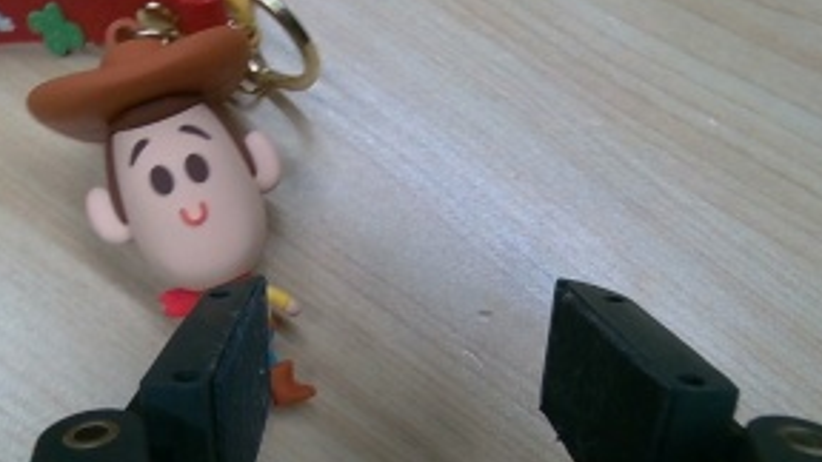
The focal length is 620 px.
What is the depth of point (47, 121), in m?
0.11
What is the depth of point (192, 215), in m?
0.11
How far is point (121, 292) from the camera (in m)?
0.13
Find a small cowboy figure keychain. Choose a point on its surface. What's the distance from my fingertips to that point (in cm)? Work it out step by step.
Where the fingertips would meet: pixel (407, 341), depth ≈ 11.2 cm
Small cowboy figure keychain: pixel (192, 169), depth ≈ 10.7 cm
Forward = object depth − fingertip depth = 10.7 − 11.2 = -0.5 cm
Right of the fingertips ≈ -3.7 cm
Down from the fingertips ≈ -3.0 cm
Total distance = √(forward² + right² + down²) = √((-0.5)² + (-3.7)² + (-3.0)²) = 4.8 cm
